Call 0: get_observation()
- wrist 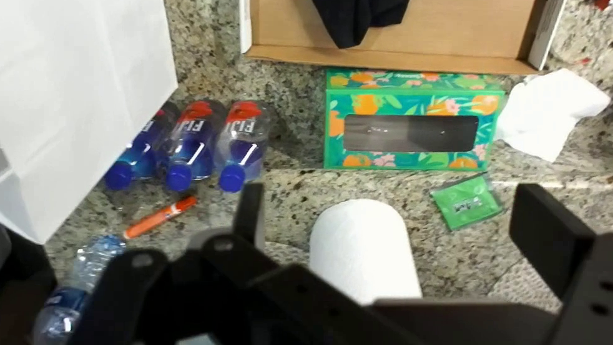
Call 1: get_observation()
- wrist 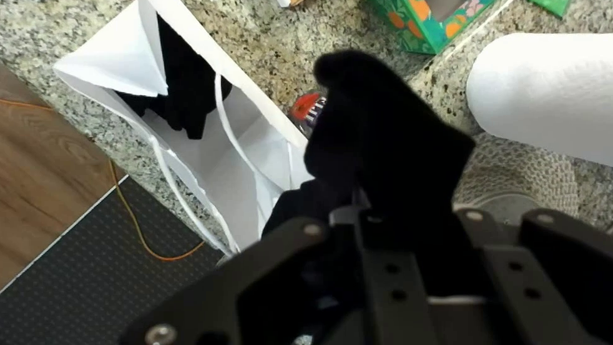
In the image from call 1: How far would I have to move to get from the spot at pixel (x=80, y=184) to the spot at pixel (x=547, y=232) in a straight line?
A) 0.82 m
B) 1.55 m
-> B
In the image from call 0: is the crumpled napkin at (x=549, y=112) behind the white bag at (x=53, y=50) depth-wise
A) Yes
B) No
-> A
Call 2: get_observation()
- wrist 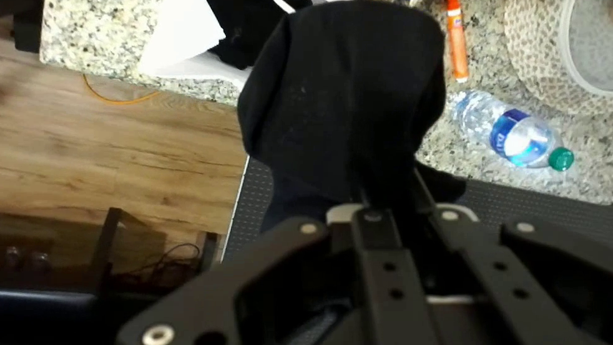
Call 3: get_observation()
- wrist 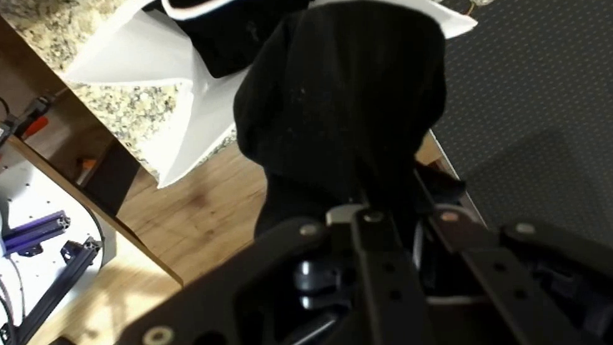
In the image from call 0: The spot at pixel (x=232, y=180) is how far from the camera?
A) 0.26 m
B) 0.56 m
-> B
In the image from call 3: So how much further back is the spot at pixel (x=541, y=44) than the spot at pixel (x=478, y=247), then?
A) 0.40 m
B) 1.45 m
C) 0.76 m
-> B
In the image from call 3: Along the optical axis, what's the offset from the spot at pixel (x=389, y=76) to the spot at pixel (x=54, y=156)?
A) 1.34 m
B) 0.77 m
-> A
